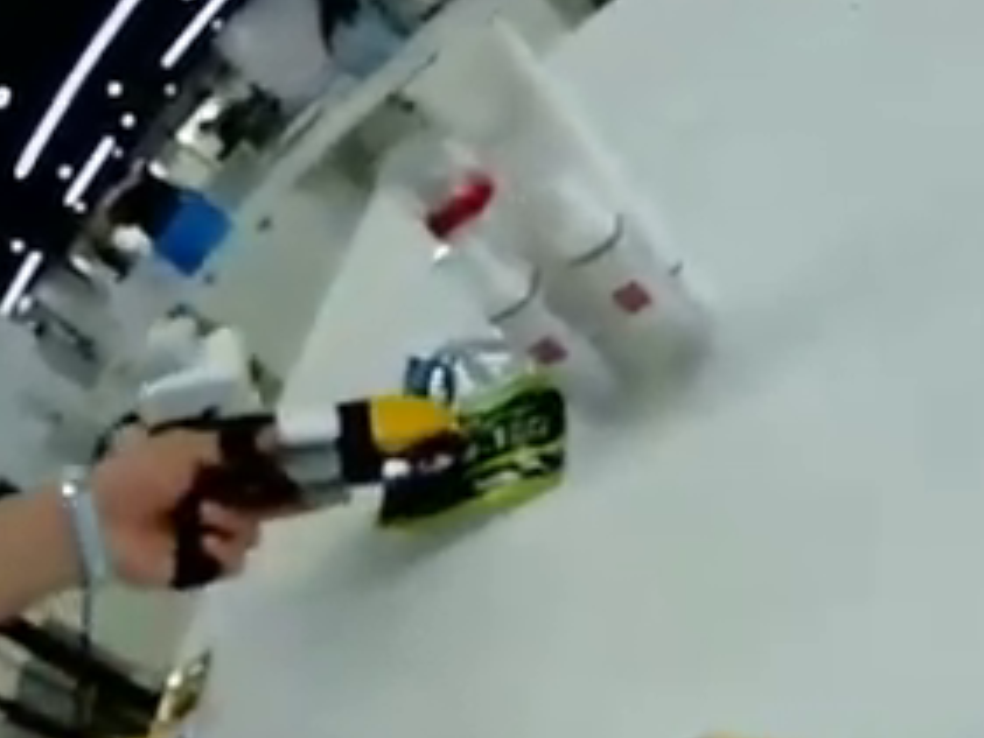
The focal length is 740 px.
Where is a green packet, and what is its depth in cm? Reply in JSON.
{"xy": [516, 421], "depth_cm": 41.0}
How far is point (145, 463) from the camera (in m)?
0.37
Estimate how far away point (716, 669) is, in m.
0.23
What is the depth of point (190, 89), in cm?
488.9
